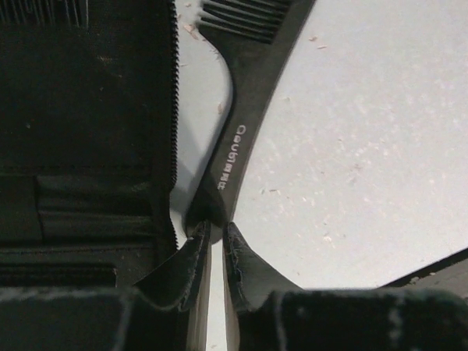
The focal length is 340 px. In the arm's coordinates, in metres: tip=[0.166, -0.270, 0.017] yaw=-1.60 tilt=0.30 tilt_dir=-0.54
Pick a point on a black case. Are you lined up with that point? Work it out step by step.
Black case: at (31, 87)
Going straight down, the gripper lands at: (213, 218)
Gap right in the image: about -0.057 m
Gap up in the image: about 0.067 m
Image right, in the arm's axes = (cos(yaw), sin(yaw)) = (cos(-1.60), sin(-1.60)) = (-0.029, -1.000)
Image up, in the arm's axes = (-sin(yaw), cos(yaw)) = (1.000, -0.029)
Move = gap right * image right + gap up * image up = -0.057 * (-0.029, -1.000) + 0.067 * (1.000, -0.029) = (0.069, 0.055) m
Target = tip + move = (0.166, -0.270) + (0.069, 0.055) = (0.235, -0.215) m
Distance to move = sqrt(0.069^2 + 0.055^2) = 0.088 m
Lined up (within 0.02 m)? 0.088 >= 0.02, so no
